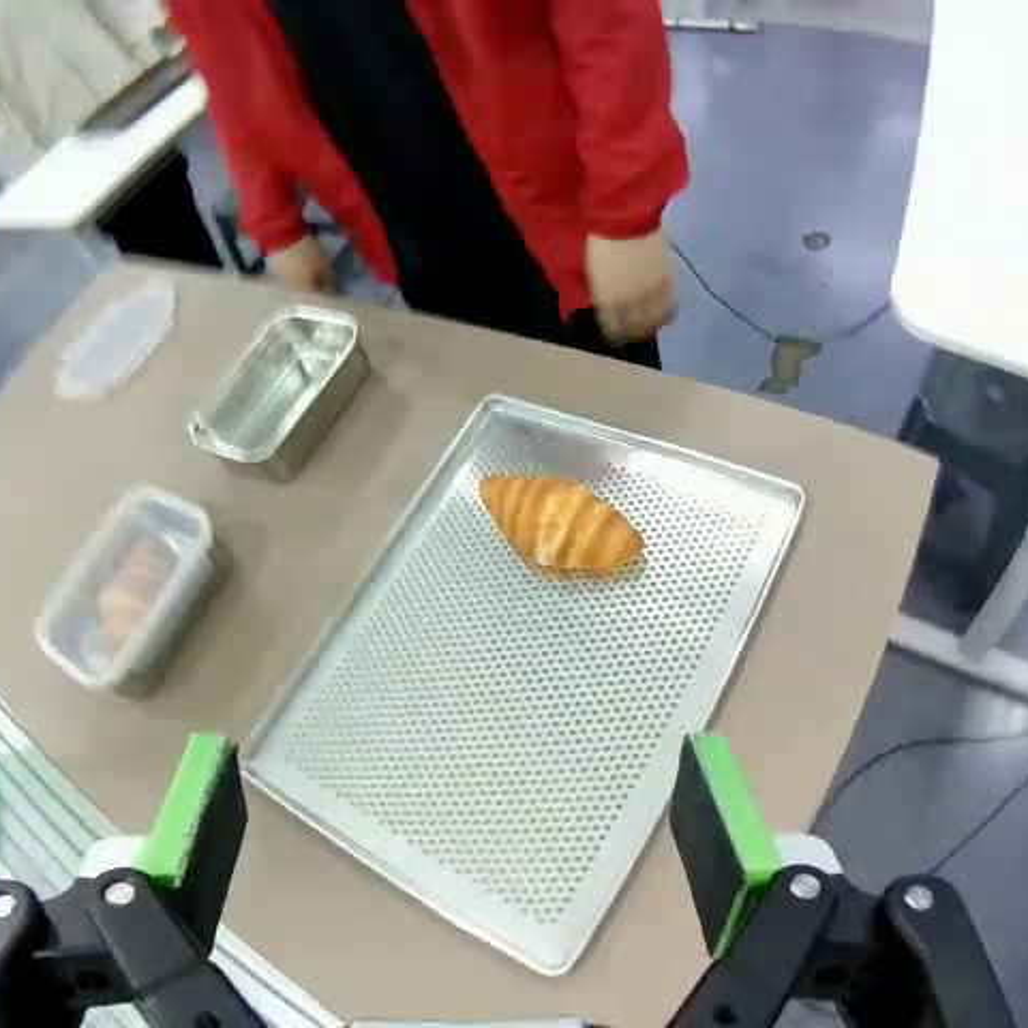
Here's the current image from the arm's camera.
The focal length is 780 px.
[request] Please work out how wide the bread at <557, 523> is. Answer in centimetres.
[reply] 7.3 cm
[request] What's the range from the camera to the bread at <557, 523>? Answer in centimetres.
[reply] 58.7 cm
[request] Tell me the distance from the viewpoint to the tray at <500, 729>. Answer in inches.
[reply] 22.0 in
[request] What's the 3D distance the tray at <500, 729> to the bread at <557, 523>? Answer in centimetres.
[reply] 16.0 cm
